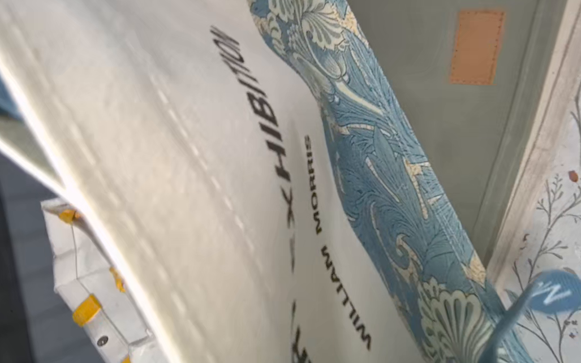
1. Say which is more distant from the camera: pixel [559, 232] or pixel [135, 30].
pixel [559, 232]
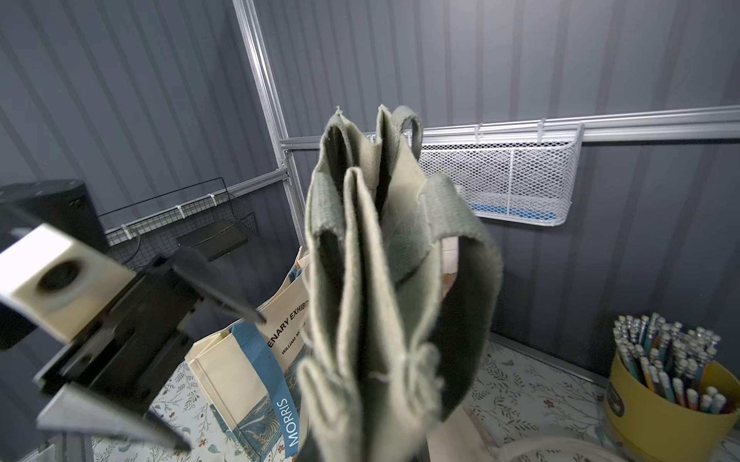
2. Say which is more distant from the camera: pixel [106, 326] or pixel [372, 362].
pixel [106, 326]
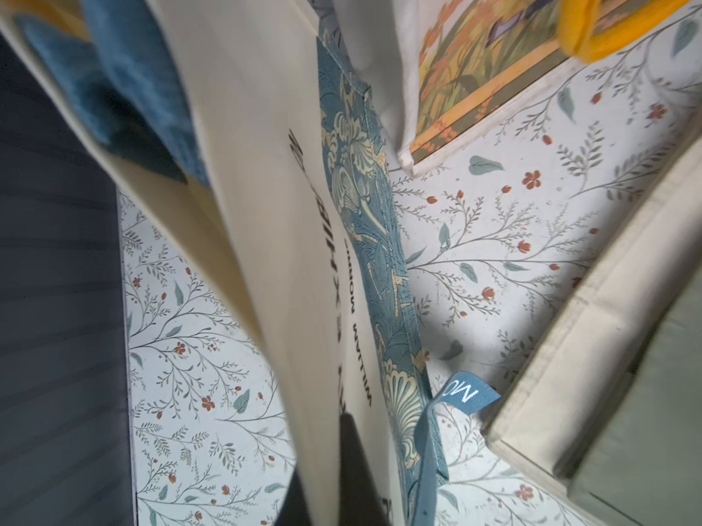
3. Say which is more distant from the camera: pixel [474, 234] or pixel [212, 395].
pixel [212, 395]
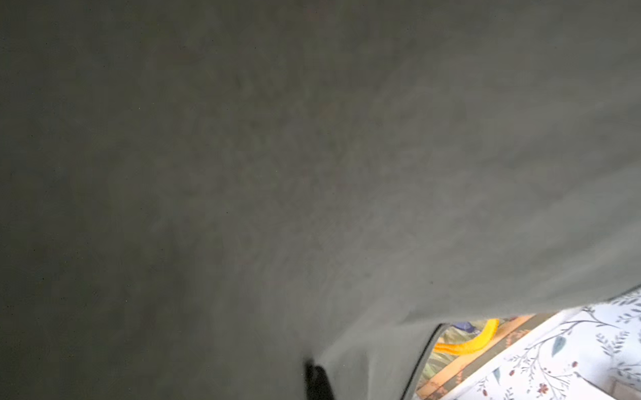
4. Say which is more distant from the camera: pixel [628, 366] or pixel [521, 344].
pixel [521, 344]
